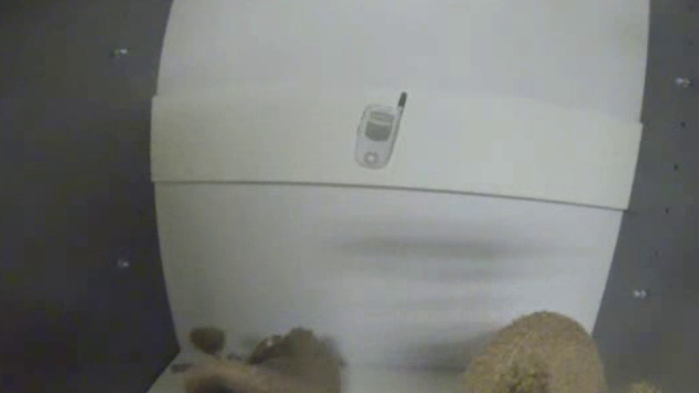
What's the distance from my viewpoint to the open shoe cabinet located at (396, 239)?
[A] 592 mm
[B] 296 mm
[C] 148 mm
[B]
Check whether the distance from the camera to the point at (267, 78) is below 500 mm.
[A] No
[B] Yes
[B]
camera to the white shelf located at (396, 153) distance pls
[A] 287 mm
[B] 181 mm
[A]
